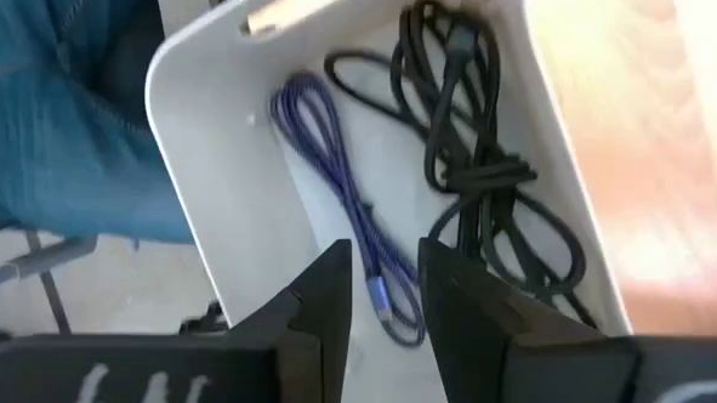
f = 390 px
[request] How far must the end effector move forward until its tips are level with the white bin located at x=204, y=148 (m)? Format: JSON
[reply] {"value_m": 0.065}
